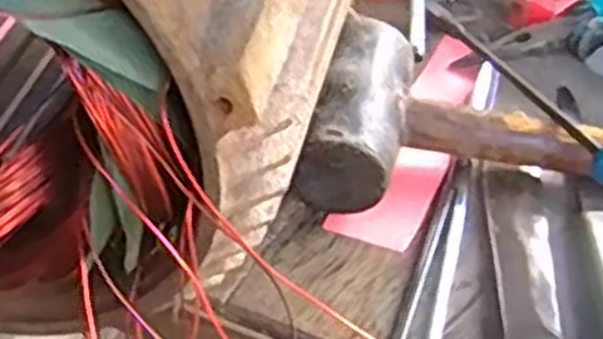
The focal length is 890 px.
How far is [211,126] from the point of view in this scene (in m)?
0.26

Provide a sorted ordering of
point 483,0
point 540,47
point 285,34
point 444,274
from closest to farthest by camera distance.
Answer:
1. point 285,34
2. point 444,274
3. point 540,47
4. point 483,0

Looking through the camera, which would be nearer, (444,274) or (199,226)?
(199,226)

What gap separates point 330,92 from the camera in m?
0.42

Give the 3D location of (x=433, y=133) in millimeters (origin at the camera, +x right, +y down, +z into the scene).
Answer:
(66, -18, 440)

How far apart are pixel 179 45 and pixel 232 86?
0.02 m

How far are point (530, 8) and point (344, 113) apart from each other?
0.580ft

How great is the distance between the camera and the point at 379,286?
16.02 inches

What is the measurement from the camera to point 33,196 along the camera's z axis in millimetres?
326

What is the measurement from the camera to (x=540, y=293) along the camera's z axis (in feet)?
1.27

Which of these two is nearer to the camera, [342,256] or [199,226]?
[199,226]

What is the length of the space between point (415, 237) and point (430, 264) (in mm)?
20

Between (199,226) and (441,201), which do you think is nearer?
(199,226)

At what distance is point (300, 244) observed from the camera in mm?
429

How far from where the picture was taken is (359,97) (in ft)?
1.38

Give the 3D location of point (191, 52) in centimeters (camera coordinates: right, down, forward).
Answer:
(-3.0, -3.2, 24.8)

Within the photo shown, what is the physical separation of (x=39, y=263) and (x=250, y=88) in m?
0.13

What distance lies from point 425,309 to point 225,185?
5.91 inches

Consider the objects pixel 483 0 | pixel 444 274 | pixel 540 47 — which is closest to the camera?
pixel 444 274

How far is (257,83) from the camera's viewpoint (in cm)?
26.0

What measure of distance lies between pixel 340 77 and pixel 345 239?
7.8 cm

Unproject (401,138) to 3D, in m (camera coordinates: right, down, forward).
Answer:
(0.050, -0.015, 0.438)

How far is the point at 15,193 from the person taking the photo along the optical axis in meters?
0.32
